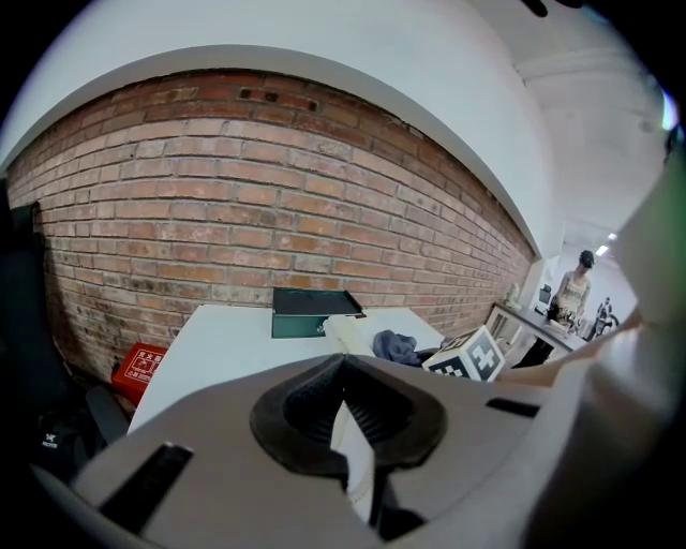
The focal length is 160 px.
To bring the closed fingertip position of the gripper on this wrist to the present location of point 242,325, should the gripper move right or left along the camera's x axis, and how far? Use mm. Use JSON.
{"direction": "left", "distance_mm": 281}

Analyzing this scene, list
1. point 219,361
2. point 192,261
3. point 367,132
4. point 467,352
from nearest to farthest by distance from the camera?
point 467,352
point 219,361
point 192,261
point 367,132

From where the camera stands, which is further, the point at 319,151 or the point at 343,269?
the point at 343,269

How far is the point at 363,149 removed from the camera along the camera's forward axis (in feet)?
1.398

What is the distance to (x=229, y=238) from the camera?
392mm

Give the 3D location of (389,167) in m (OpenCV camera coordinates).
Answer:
(0.155, -0.355, 0.471)

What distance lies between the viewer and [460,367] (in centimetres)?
15.3

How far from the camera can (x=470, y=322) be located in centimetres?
105.1

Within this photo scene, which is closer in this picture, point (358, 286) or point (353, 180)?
point (353, 180)

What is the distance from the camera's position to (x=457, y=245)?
2.302 ft

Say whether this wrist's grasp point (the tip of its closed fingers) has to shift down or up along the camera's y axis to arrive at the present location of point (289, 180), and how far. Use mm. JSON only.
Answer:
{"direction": "up", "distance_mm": 310}

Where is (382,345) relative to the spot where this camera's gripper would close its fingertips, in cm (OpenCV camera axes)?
(7.6, 10.1, 21.8)

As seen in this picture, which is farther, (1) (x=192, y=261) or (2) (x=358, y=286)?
(2) (x=358, y=286)

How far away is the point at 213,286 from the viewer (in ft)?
1.358

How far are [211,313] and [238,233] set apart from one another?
24.7 centimetres

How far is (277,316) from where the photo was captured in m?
0.357

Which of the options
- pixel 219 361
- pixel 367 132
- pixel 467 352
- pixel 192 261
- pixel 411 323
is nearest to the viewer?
pixel 467 352

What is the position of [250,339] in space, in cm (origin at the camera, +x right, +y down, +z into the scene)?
(-22.9, 16.1, 35.3)

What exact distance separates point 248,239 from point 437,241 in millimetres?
723

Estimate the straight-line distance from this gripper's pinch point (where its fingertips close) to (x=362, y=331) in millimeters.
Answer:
283

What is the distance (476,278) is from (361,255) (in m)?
0.866

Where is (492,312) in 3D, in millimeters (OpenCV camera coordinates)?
(1407, 362, 1185)

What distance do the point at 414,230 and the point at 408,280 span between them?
211mm

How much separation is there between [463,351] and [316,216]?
45.4 centimetres

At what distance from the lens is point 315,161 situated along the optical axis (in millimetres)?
399

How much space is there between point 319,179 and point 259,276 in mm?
333

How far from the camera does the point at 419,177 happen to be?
517 mm
